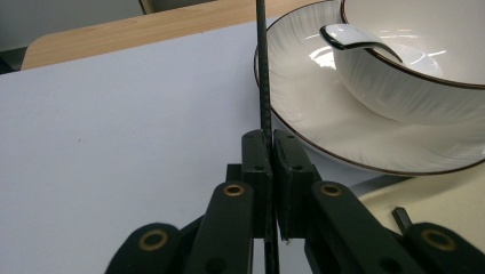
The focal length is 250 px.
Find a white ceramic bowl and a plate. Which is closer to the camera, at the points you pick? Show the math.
White ceramic bowl: pixel (428, 91), depth ≈ 12.2 cm
Plate: pixel (386, 145), depth ≈ 17.1 cm
Comparison: 12.2 < 17.1
Closer: white ceramic bowl
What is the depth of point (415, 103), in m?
0.13
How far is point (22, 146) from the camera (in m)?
0.19
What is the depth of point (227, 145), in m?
0.18
